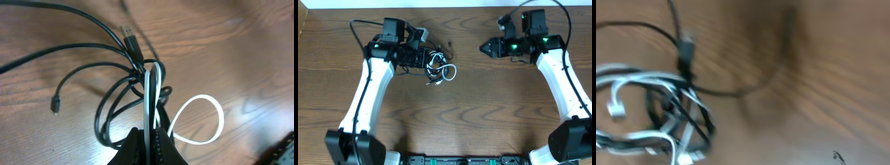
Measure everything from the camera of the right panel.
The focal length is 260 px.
Give me the range from the camera to the spot at pixel (759, 148). Give it in cm. Round it. Return JSON.
Answer:
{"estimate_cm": 35}
Give me the range from the camera to the table located at (889, 55). Give it in cm. Round it. Return JSON.
Answer:
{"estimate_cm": 27}
Give me the range from the camera to the spot at pixel (641, 12). Give it in cm. Round it. Return JSON.
Answer:
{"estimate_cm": 63}
Give me the range from the camera to the spot at pixel (652, 62). Give it in cm. Round it. Return JSON.
Answer:
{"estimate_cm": 56}
Give me the range from the camera to the spot at pixel (863, 74). Give it in cm. Round it. Return JSON.
Answer:
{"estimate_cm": 29}
